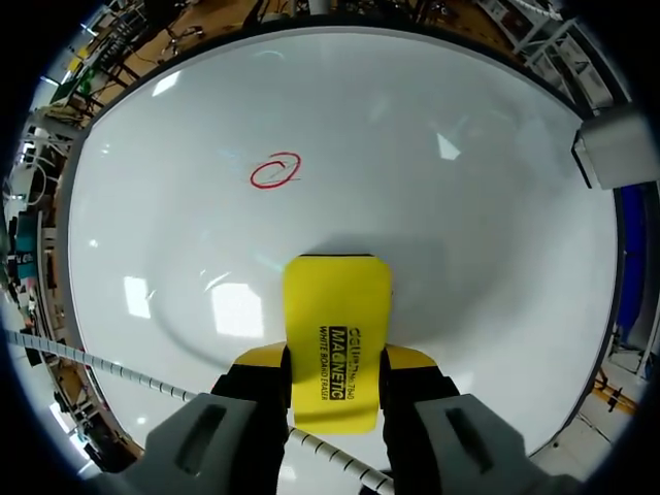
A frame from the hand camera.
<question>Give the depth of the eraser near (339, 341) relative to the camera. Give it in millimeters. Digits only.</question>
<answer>95</answer>
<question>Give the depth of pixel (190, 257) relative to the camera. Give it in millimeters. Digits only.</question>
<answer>125</answer>
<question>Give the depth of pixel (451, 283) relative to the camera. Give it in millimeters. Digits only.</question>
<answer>121</answer>
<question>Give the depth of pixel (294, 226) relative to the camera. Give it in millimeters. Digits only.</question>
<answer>122</answer>
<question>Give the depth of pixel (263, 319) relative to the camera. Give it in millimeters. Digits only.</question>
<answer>125</answer>
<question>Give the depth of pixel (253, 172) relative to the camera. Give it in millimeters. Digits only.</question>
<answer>122</answer>
